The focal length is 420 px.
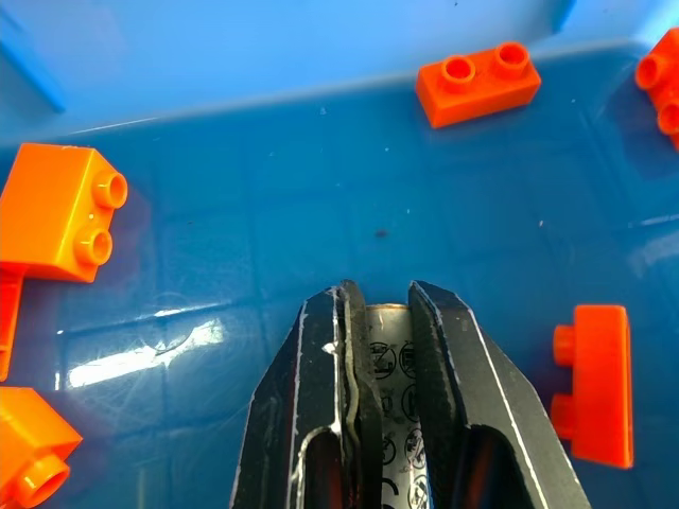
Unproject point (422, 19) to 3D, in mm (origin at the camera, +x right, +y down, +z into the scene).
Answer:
(23, -60, 107)

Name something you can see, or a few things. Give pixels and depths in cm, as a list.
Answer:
- battery (389, 367): 8.4 cm

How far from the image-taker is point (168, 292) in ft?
0.344

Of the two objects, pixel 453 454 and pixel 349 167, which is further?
pixel 349 167

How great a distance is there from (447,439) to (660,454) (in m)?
0.065

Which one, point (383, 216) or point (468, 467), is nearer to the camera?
point (468, 467)

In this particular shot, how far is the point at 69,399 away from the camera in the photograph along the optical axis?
9.7 centimetres

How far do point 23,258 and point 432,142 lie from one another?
0.106m

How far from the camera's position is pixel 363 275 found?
10.6 centimetres

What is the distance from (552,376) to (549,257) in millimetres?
30

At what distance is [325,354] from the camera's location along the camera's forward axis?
7.0 cm

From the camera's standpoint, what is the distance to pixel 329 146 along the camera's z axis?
0.388ft

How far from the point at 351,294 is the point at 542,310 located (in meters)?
0.050

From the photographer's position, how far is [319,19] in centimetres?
10.2

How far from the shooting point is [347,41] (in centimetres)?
10.8

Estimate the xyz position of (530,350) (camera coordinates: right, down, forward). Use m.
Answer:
(0.047, 0.023, 0.099)

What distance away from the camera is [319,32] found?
10.5cm
